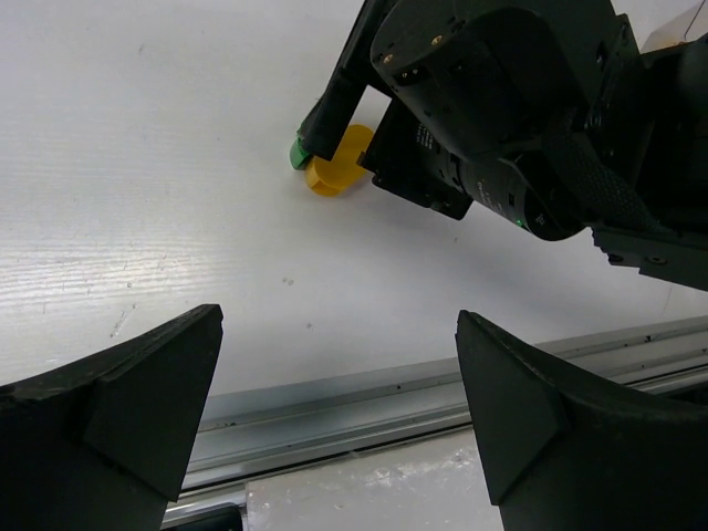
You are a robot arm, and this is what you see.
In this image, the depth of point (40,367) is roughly 12 in.
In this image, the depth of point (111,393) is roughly 3 in.
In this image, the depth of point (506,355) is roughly 4 in.
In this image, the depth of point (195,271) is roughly 13 in.
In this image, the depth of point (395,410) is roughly 15 in.
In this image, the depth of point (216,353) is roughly 6 in.
